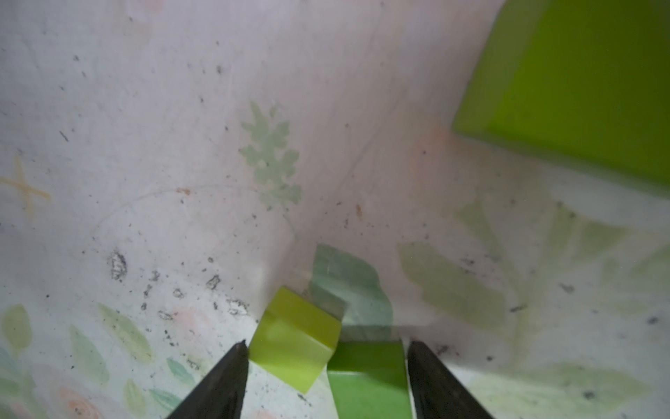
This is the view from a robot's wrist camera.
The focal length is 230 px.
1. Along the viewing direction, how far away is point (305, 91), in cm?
about 7.6 cm
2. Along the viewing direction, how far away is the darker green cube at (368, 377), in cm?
about 8.9 cm
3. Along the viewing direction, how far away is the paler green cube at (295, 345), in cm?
about 9.2 cm
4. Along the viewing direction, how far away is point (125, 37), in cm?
about 8.4 cm
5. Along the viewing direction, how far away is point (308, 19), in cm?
about 6.9 cm
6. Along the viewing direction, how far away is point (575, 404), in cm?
about 8.8 cm
